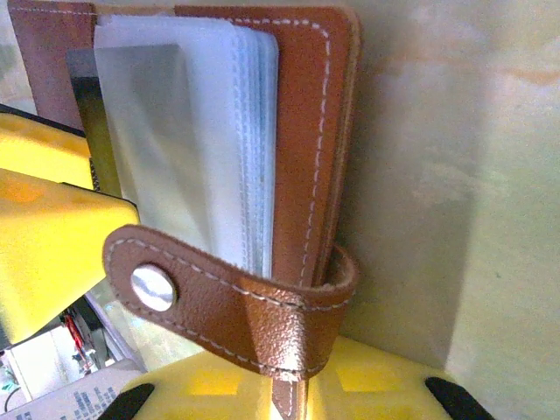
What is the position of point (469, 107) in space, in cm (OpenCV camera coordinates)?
(2.6, -1.5, 4.8)

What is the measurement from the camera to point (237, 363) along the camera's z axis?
62 millimetres

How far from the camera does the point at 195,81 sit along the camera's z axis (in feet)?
0.223

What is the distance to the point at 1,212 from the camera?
0.075m

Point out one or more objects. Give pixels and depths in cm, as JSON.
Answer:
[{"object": "cover", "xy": [306, 115], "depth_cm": 5.8}]

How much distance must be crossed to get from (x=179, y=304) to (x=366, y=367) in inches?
1.57

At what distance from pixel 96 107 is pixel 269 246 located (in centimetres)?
7.2

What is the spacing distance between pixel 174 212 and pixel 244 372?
47 mm

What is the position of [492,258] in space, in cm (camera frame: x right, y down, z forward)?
(3.2, 0.7, 5.2)

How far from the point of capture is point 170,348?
7.14 inches

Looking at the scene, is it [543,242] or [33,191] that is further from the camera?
[33,191]

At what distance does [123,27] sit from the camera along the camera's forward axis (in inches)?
3.18

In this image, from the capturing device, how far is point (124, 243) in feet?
0.203

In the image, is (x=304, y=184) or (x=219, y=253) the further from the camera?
(x=219, y=253)

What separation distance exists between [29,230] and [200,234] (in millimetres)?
39

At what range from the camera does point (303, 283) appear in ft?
0.227

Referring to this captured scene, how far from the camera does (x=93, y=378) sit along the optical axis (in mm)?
237

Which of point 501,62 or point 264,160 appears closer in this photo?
point 501,62
